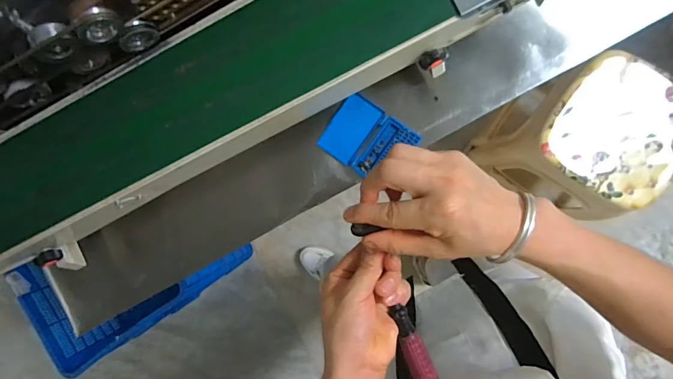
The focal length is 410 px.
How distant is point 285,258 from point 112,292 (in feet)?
2.47

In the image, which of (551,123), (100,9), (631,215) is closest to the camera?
(100,9)

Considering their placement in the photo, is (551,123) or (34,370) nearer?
(551,123)

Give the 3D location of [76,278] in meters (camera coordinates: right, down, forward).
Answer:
(-0.428, 0.146, 0.668)

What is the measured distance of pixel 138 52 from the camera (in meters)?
0.51

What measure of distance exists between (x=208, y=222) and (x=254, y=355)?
93.4 centimetres

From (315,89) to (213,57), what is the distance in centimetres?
13.3

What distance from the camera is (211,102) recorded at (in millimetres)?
509

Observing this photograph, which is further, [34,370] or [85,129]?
[34,370]

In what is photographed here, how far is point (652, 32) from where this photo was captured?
1237 millimetres

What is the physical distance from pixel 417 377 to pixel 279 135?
39.0 cm

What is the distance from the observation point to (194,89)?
51.2 cm

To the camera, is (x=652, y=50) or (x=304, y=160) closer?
(x=304, y=160)

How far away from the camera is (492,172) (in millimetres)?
1201

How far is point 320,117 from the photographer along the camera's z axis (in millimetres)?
621

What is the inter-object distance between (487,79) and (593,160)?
0.43m

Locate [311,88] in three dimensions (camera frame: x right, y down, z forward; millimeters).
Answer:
(-31, -125, 504)

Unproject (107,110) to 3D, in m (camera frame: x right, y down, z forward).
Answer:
(-0.298, -0.103, 0.528)

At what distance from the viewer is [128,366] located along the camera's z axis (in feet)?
4.72

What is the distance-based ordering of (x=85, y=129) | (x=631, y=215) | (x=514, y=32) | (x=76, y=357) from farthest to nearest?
(x=631, y=215) > (x=76, y=357) > (x=514, y=32) > (x=85, y=129)

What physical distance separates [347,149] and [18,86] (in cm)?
43.1

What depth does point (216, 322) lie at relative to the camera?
140.9cm

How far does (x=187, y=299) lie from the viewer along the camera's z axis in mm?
1103
